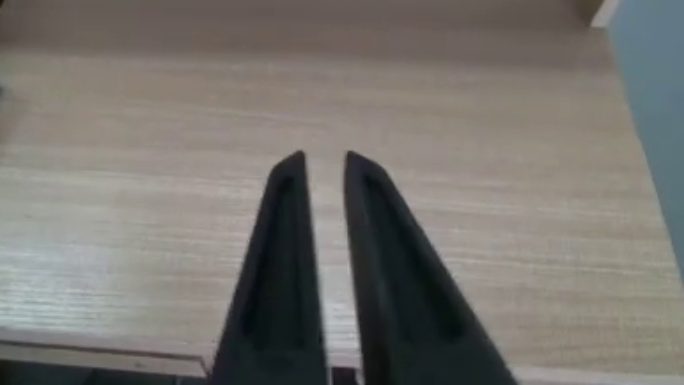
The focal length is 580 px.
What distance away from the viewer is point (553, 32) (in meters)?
0.589

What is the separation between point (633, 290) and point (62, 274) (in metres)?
0.424

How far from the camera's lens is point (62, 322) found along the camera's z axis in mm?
395

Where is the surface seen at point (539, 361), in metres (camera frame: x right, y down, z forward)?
(0.135, 0.116, 0.415)

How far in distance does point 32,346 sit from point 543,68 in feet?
1.647

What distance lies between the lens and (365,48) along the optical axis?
0.561 metres

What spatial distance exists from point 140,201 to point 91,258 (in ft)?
0.196

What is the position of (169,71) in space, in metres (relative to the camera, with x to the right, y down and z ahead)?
(-0.161, -0.112, 0.528)

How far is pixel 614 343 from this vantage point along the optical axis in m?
0.429

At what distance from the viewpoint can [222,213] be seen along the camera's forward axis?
0.453 meters

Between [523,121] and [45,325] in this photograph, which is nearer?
[45,325]

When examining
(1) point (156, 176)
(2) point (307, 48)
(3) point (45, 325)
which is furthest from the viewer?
(2) point (307, 48)

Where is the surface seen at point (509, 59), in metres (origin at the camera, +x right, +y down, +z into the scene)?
(0.155, -0.124, 0.567)

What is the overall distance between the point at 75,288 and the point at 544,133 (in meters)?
0.405

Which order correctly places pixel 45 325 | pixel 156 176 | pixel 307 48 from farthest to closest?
pixel 307 48 → pixel 156 176 → pixel 45 325

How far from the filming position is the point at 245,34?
560 mm

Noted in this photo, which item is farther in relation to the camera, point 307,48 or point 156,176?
point 307,48

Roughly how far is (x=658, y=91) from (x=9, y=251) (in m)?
1.623

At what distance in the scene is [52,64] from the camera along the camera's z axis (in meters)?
0.524

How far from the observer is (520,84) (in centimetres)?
55.1

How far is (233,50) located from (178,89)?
0.224 ft

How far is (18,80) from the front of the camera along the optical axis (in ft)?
1.673

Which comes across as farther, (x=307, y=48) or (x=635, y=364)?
(x=307, y=48)
